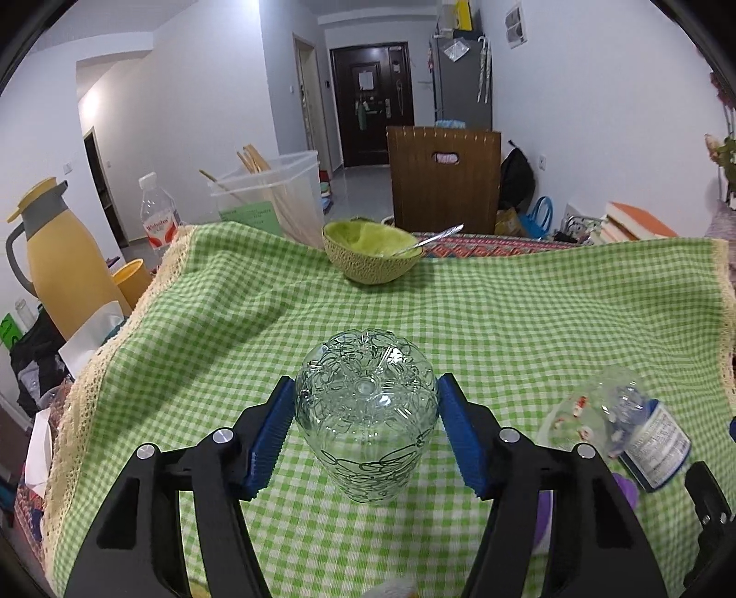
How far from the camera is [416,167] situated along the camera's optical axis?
2.800ft

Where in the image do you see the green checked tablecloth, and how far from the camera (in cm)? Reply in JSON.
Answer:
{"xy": [506, 322], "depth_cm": 31.0}

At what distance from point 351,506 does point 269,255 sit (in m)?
0.335

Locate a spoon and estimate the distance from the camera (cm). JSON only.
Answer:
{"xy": [442, 235], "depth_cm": 37.4}

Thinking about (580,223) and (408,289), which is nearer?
(408,289)

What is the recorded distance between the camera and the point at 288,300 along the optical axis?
37.3 centimetres

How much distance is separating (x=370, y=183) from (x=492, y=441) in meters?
3.753

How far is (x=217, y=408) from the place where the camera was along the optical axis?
0.255 m

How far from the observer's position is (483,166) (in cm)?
79.5

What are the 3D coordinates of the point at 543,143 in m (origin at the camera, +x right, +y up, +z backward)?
(1.085, 1.006, -1.245)

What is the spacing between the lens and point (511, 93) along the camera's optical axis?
1.492 metres

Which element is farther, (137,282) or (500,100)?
(500,100)

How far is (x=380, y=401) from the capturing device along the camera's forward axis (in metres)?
0.098

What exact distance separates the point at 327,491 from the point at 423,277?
0.303 m

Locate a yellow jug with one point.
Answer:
(60, 272)

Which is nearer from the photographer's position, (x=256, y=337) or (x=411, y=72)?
(x=256, y=337)

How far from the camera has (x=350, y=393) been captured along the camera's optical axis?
101 mm

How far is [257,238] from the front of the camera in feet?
1.237

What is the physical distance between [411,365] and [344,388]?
0.027 meters

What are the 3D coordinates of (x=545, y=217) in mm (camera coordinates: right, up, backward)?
(1045, 530, -1337)
